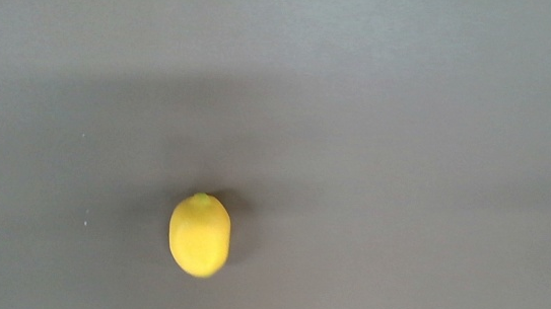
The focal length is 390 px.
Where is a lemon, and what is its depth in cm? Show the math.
Pixel: (199, 224)
Edges: (199, 194), (199, 277)
Size in the image = 277 − 194 = 83 px
Physical size ≈ 8.7 cm
Distance = focal length × physical size / size in the image = 390 × 8.7 / 83 = 40.9 cm
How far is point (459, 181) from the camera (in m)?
0.429
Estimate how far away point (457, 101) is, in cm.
39.6
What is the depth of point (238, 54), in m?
0.370
